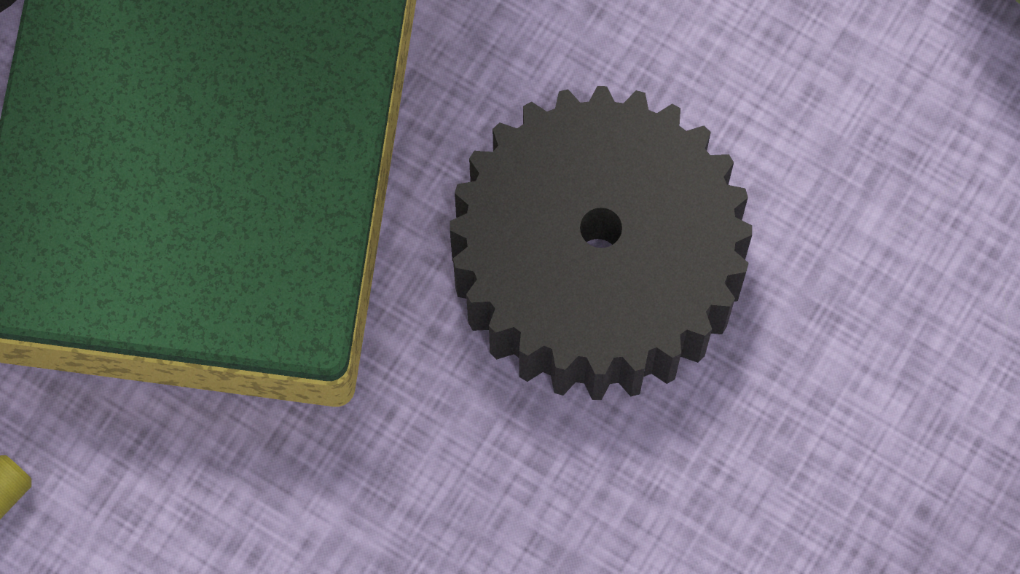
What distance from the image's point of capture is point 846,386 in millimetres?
478

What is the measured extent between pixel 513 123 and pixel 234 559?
0.316 feet

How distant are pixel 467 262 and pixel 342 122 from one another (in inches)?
1.31

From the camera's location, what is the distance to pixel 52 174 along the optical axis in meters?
0.463

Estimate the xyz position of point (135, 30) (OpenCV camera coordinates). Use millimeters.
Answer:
(-67, -46, 471)

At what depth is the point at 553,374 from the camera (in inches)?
18.51

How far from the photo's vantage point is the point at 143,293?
1.499 feet

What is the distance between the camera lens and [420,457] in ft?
1.558

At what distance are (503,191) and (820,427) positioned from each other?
7.2 centimetres

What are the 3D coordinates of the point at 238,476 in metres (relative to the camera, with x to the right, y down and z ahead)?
(-0.049, 0.034, 0.474)

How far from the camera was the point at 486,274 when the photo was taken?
465 mm

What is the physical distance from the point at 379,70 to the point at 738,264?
0.238ft

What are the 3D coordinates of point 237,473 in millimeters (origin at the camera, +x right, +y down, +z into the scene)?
(-49, 34, 474)

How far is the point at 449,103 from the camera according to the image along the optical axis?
0.494 metres

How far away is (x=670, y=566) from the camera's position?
0.469m

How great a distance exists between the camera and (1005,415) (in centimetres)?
47.7

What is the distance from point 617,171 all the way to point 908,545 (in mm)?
85

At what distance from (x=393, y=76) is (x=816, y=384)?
0.311ft
